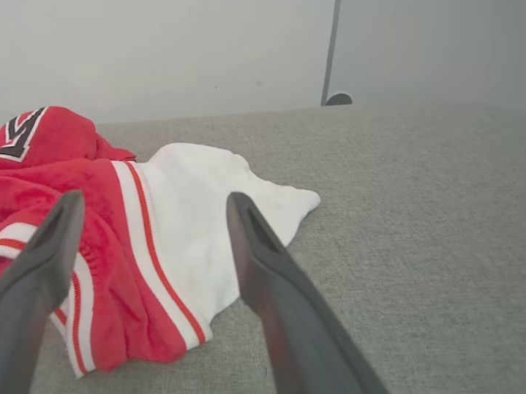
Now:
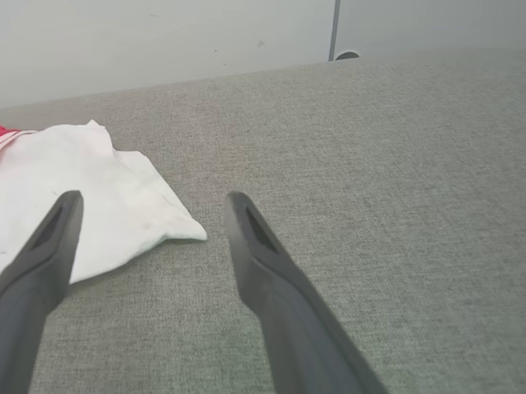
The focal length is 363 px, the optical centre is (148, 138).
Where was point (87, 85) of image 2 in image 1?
[93, 112]
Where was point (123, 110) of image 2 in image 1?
[127, 142]
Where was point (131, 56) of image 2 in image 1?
[136, 87]
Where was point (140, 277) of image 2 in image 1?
hidden
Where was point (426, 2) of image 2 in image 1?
[414, 52]
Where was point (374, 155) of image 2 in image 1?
[348, 200]
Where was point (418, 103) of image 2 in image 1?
[392, 154]
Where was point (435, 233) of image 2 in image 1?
[394, 274]
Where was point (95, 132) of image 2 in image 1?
moved
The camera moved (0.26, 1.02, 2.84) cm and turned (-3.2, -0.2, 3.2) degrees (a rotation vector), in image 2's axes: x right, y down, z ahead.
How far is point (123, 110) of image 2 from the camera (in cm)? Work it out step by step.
In image 1: (127, 142)
Lens distortion: small
Corrected for the turn = (127, 142) rotated by (3.2, 0.2, -3.2) degrees = (128, 123)
Disparity in y = 123 − 110 = 13 px
Pixels from centre = 123 − 138 = -15 px
Depth = (focal length × move down − pixels from centre × move ahead) ÷ disparity = (363 × 1.02 − (-15) × 2.84) ÷ 13 = (370.26 − (-42.6)) ÷ 13 = 412.86 ÷ 13 = 31.8 cm
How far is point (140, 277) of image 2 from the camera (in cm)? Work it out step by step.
In image 1: hidden, so can't triangulate
Depth by eye ≈ 17.0 cm
